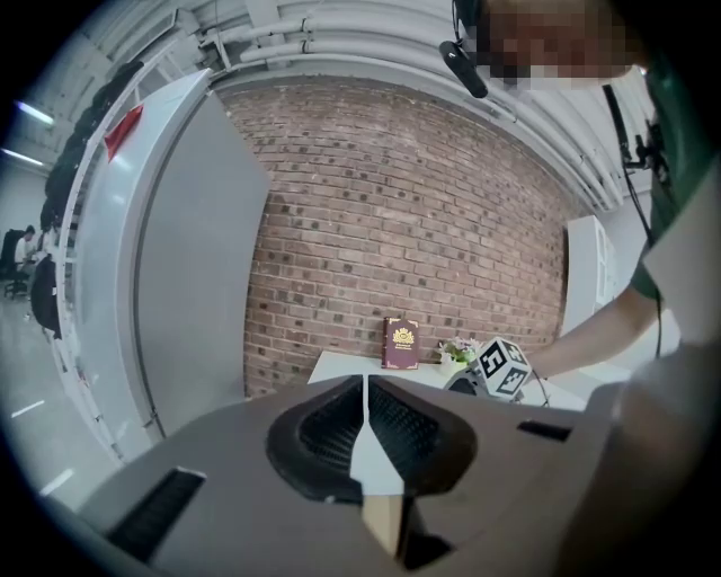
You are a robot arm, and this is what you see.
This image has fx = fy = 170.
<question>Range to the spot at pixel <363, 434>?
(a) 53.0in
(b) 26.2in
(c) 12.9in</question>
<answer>(c) 12.9in</answer>
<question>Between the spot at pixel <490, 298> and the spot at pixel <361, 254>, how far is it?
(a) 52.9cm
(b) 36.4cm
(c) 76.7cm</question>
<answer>(c) 76.7cm</answer>
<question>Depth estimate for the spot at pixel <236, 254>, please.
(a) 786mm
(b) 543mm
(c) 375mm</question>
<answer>(b) 543mm</answer>
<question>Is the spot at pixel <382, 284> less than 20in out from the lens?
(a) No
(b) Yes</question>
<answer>(a) No</answer>
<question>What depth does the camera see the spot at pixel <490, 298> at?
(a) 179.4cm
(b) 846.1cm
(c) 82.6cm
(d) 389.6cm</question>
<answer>(c) 82.6cm</answer>
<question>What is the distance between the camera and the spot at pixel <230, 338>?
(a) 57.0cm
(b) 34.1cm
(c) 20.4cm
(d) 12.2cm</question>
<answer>(a) 57.0cm</answer>
